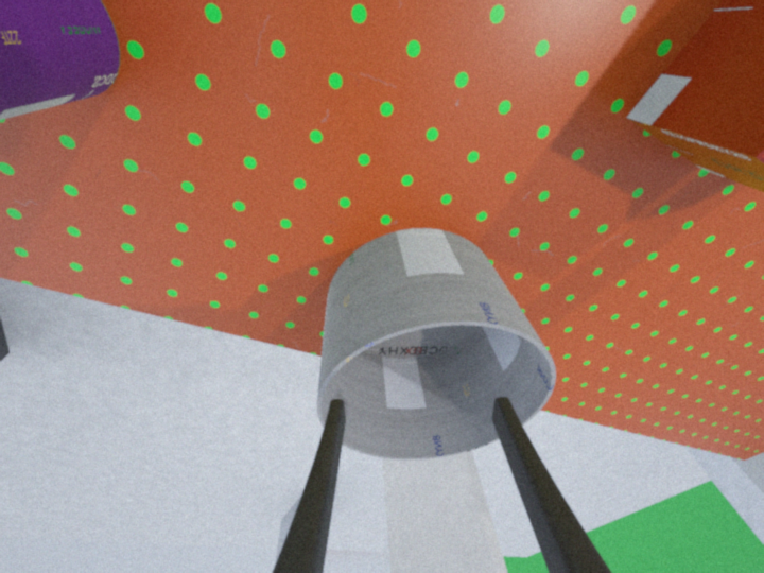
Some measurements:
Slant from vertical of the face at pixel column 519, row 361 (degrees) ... 1
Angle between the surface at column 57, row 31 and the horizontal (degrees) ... 90
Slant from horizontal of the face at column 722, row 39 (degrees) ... 90
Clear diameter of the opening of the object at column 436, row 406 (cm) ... 12.7
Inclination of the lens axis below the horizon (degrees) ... 52
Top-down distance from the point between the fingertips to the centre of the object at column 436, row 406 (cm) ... 4.9
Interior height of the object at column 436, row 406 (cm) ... 8.5
